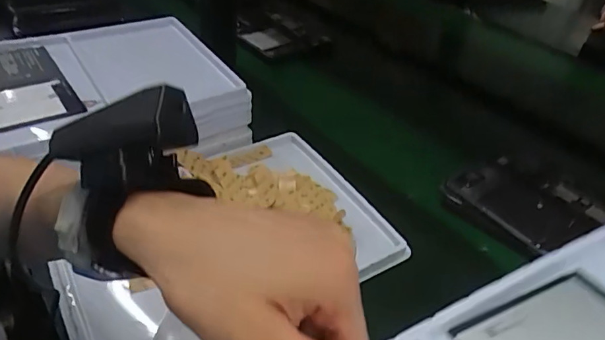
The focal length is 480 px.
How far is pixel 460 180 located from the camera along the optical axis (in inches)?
24.20

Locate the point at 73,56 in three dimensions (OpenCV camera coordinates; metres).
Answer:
(-0.313, -0.155, 0.657)

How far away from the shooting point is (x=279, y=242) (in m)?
0.22

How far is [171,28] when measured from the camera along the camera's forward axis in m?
0.75

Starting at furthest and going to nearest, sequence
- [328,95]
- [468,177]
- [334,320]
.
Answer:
[328,95]
[468,177]
[334,320]

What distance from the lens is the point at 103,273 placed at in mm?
255

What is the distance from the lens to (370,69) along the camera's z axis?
963mm

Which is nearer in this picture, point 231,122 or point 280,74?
point 231,122

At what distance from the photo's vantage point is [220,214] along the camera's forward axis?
0.23 meters

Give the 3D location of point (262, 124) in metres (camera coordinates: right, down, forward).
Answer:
(-0.073, -0.083, 0.873)

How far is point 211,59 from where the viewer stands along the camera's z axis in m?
0.68

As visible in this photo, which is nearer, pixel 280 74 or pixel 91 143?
pixel 91 143

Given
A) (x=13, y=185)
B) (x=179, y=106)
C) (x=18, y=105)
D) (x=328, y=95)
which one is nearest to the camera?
(x=179, y=106)

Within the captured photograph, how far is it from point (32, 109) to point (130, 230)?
1.384 feet

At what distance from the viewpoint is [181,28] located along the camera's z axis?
74.4 centimetres

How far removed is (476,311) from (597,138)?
3.157ft

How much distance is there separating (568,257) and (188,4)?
3.372 ft

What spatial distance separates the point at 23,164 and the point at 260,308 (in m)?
0.23

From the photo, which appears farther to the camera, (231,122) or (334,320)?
(231,122)

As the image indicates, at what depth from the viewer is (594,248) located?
0.28 m

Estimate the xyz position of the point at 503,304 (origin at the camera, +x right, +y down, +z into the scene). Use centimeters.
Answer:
(10.5, 7.0, 25.3)

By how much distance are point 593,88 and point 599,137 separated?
0.351ft

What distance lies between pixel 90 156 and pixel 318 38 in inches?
28.41
